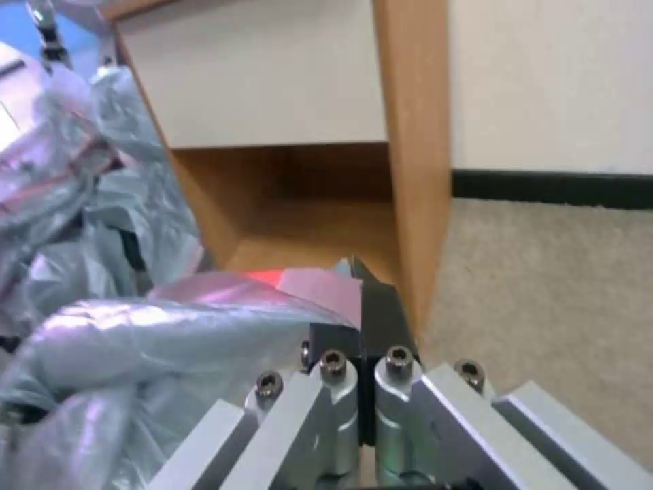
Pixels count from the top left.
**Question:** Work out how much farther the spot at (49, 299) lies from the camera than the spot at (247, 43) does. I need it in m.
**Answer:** 0.205

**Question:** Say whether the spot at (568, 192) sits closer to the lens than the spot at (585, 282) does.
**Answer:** nope

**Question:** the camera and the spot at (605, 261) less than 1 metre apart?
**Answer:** yep

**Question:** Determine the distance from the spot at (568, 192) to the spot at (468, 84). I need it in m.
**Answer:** 0.268

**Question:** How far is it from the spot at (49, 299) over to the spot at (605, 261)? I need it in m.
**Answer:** 0.987

